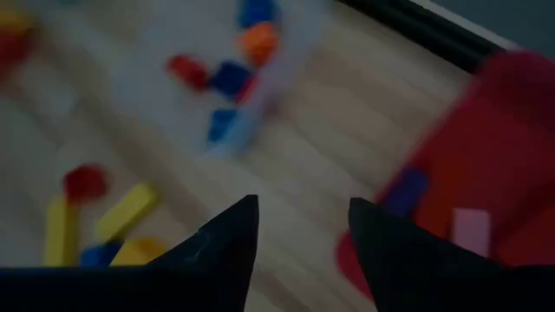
Q1. Could you figure out which of the red bin at column 486, row 173 and pixel column 10, row 163 is farther away? Return JSON.
A1. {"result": "pixel column 10, row 163"}

Q2. Who's farther from the camera here, pixel column 163, row 52 or pixel column 421, row 53? Return JSON.
A2. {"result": "pixel column 163, row 52"}

Q3. What is the Euclidean distance between pixel column 10, row 163 and pixel column 163, row 52? [millimeters] Return JSON.
A3. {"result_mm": 242}

